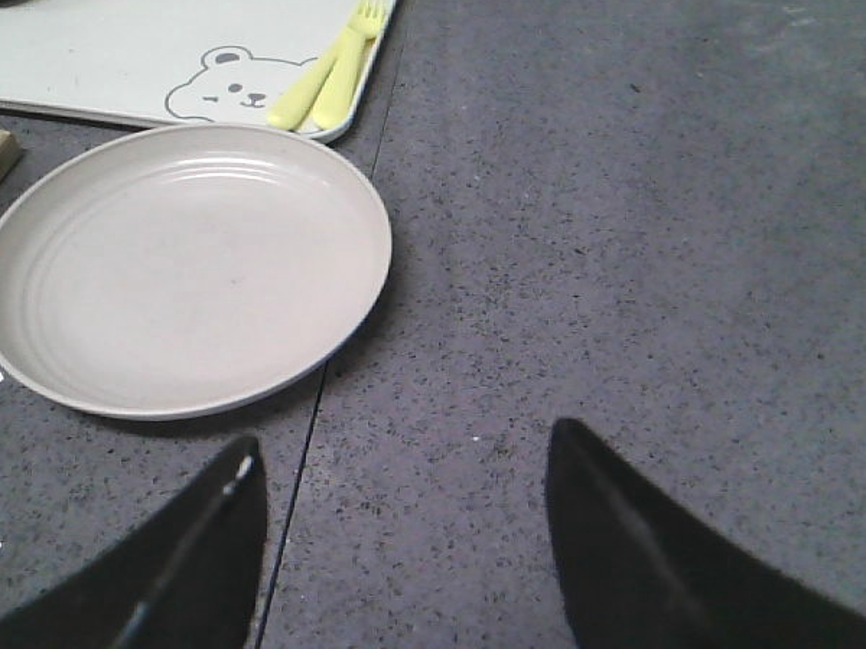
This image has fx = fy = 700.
Q: how far ahead along the gripper direction is the plate at <184, 267>
Options: 125 millimeters | 60 millimeters | 260 millimeters | 29 millimeters
A: 260 millimeters
Q: The plate at <184, 267> sits on which side of the fingers, left or right?
Options: right | left
A: left
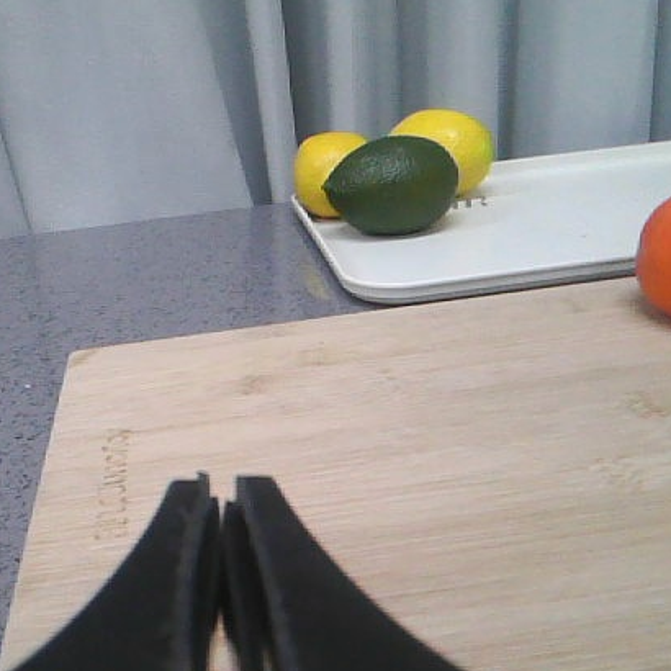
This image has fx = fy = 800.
Q: how far ahead along the gripper direction is the cutting board at <516, 462>
Options: 126 millimeters | 73 millimeters
A: 126 millimeters
Q: The cutting board at <516, 462> sits on which side of the fingers, left or right?
Options: left | right
A: right
